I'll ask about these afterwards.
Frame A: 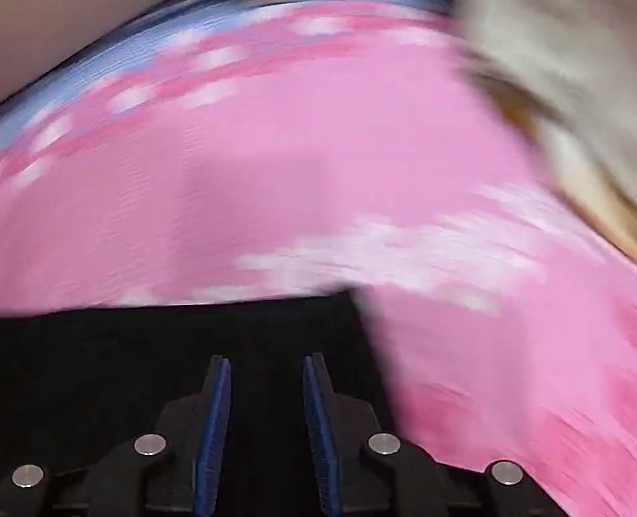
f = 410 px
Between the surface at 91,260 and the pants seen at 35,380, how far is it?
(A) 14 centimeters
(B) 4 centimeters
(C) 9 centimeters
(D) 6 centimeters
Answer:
(C) 9 centimeters
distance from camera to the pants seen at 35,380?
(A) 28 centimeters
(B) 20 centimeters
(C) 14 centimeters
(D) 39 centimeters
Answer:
(B) 20 centimeters
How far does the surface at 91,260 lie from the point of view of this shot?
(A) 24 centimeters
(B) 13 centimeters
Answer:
(A) 24 centimeters
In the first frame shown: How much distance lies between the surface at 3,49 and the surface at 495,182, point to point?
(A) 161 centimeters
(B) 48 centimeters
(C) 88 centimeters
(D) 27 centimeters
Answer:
(B) 48 centimeters
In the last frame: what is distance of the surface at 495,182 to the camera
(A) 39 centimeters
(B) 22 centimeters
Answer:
(B) 22 centimeters
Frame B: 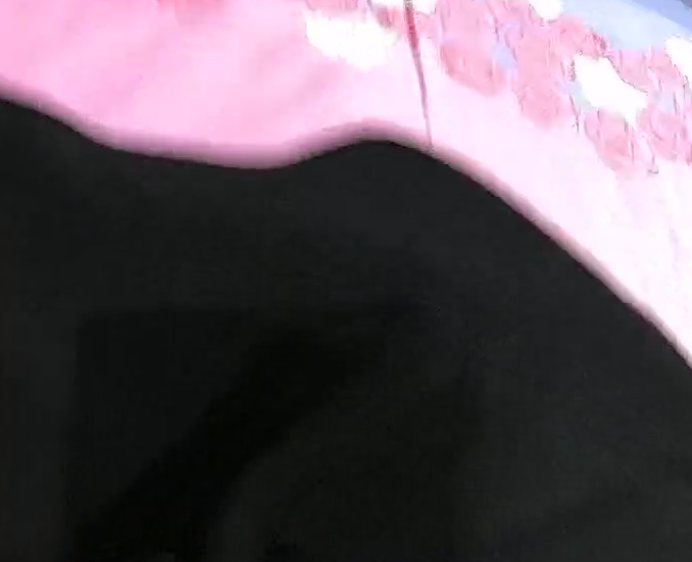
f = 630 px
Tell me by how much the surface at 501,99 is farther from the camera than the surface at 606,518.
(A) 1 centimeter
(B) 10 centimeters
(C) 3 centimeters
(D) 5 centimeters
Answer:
(B) 10 centimeters
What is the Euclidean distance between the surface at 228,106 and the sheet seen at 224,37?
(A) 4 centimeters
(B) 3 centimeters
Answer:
(A) 4 centimeters
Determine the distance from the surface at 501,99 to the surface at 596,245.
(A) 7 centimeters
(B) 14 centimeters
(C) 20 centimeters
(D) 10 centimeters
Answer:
(A) 7 centimeters
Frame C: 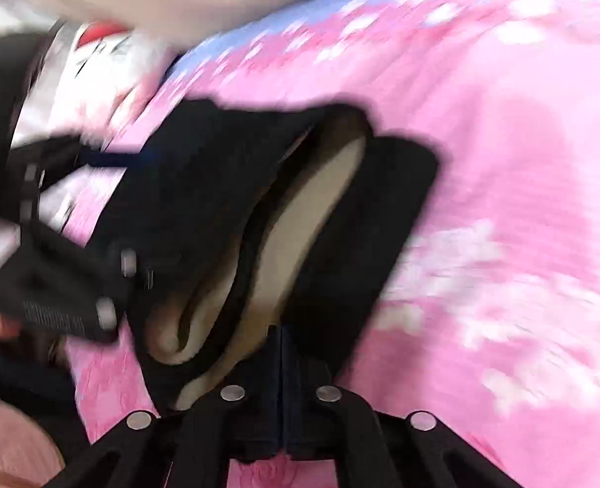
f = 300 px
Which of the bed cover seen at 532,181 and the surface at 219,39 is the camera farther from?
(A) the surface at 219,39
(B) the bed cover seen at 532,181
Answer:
(A) the surface at 219,39
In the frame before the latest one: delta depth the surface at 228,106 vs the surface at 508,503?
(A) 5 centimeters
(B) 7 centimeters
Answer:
(B) 7 centimeters
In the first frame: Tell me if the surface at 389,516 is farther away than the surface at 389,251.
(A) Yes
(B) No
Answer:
(B) No
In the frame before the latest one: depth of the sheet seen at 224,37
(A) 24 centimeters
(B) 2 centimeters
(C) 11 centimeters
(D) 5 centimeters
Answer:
(A) 24 centimeters
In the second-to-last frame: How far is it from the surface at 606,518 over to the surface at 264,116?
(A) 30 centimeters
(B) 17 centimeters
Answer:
(B) 17 centimeters
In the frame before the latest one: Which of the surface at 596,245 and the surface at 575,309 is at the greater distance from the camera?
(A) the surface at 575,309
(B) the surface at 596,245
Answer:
(B) the surface at 596,245
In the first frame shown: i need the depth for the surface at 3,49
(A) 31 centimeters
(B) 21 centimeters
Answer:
(A) 31 centimeters
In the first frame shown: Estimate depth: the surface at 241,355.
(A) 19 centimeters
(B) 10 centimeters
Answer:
(A) 19 centimeters
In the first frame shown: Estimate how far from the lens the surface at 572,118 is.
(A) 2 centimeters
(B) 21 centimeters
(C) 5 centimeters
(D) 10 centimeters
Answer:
(B) 21 centimeters
